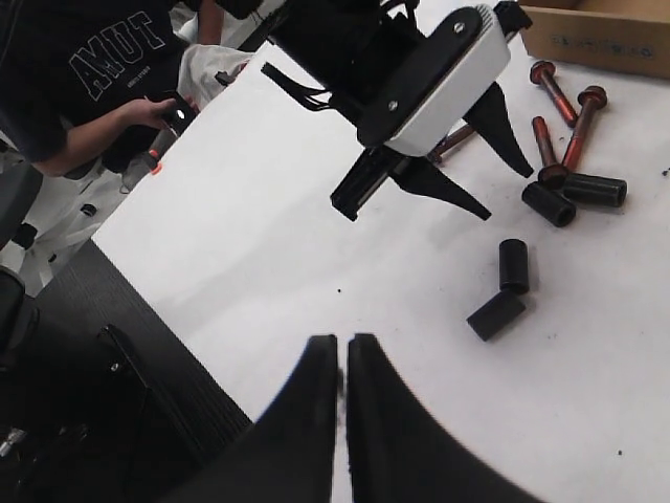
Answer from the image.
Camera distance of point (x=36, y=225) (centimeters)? Looks like 287.2 centimeters.
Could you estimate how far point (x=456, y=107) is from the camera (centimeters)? About 25.3 centimeters from the camera.
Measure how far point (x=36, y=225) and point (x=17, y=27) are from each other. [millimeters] Somewhere around 2232 millimeters.
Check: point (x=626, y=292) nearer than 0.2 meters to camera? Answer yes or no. no
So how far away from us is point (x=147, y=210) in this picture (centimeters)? 66.9 centimeters.
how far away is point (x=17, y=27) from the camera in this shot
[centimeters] It's about 95.7 centimeters away.
